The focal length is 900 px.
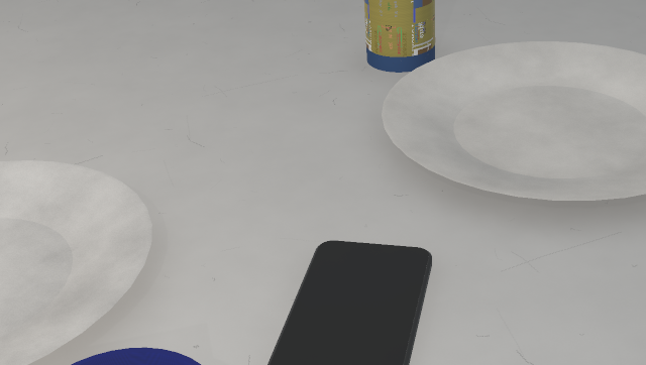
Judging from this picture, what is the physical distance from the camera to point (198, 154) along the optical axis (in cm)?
71.0

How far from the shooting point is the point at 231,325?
0.531 meters

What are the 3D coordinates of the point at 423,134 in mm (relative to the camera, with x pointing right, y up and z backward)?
(77, 37, -688)

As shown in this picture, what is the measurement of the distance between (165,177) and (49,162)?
8.4 centimetres

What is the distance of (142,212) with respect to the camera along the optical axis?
60.6 cm

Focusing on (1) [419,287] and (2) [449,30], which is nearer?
(1) [419,287]

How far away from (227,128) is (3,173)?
6.97 inches

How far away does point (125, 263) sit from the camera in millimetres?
563

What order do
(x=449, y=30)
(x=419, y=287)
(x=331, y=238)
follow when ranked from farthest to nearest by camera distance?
(x=449, y=30), (x=331, y=238), (x=419, y=287)

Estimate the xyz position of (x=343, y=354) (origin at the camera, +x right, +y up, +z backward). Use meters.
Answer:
(0.011, -0.094, -0.490)

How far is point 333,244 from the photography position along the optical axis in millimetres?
579

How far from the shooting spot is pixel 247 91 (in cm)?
80.4

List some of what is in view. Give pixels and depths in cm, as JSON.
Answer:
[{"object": "phone", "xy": [346, 339], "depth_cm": 50.0}, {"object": "plate", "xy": [559, 121], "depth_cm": 70.8}]

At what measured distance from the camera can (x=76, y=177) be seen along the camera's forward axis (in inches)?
25.87

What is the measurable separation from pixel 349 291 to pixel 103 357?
0.151 m

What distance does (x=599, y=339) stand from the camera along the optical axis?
1.631 ft

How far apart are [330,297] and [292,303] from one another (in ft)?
0.085
